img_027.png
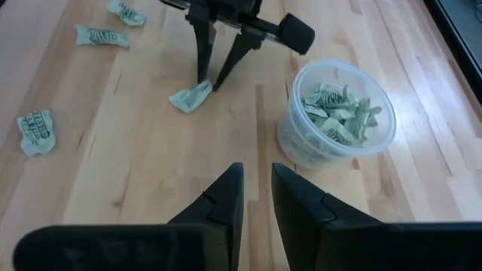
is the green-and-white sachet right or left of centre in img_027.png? left
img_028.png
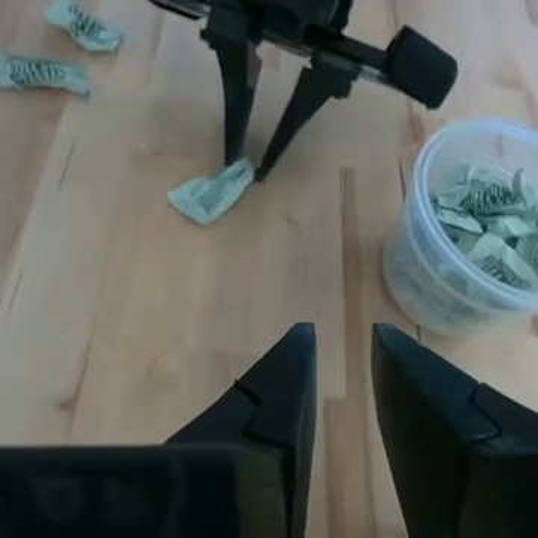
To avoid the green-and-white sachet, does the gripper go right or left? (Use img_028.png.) right
